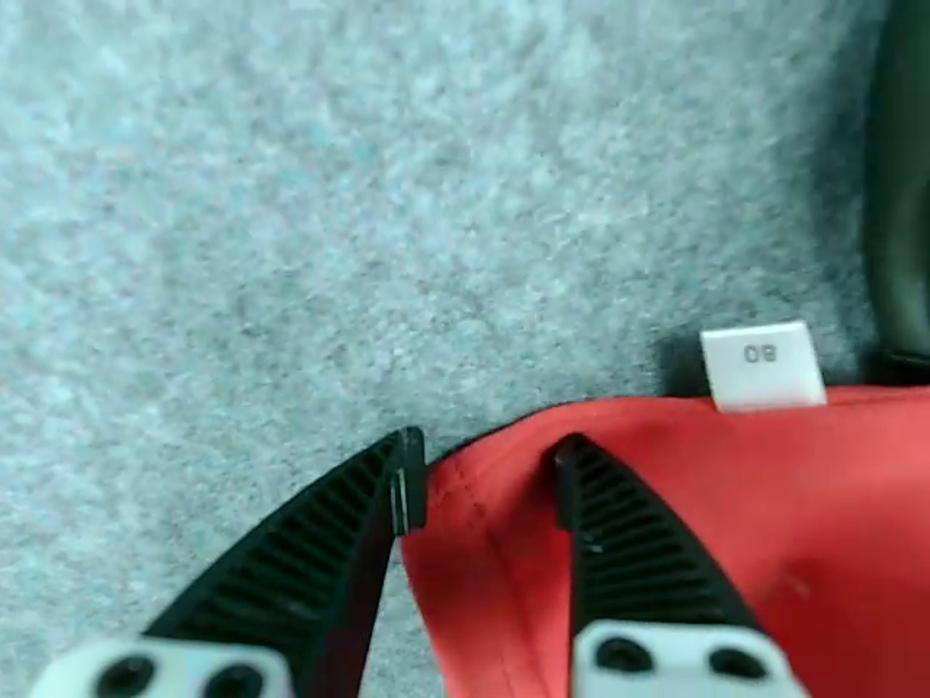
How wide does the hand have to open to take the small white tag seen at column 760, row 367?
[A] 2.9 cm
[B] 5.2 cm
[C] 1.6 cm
[C]
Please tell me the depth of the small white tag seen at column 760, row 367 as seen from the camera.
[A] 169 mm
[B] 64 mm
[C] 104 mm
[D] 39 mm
[C]
